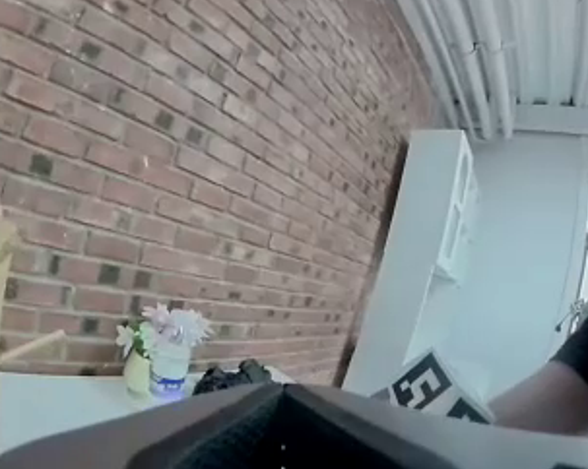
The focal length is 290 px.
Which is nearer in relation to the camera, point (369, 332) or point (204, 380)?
point (204, 380)

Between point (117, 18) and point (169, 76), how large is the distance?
16.7cm

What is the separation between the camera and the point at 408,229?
1.320 meters

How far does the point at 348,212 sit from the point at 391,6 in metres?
1.110

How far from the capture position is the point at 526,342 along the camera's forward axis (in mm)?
1771

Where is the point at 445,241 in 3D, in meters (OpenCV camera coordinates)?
(0.689, 0.027, 1.258)

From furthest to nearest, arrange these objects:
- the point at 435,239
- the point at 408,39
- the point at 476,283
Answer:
the point at 476,283, the point at 408,39, the point at 435,239

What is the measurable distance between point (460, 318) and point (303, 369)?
1544mm

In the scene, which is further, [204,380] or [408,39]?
[408,39]

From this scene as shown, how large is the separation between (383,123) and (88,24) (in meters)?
1.218

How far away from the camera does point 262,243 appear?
34.28 inches

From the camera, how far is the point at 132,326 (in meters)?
0.545

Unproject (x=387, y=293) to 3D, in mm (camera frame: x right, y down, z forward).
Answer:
(428, 270, 1299)

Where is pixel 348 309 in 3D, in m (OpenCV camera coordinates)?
(0.258, 0.352, 1.345)

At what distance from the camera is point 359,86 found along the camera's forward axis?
1132 millimetres

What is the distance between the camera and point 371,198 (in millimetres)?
1339

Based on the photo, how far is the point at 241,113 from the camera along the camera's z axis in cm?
73.7

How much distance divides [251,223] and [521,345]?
7.257ft

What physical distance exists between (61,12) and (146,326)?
0.646 metres

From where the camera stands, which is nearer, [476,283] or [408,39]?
[408,39]

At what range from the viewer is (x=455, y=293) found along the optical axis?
199.7 cm

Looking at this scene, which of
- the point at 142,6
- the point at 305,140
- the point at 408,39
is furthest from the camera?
the point at 408,39

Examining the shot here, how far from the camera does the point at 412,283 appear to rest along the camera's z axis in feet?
4.080
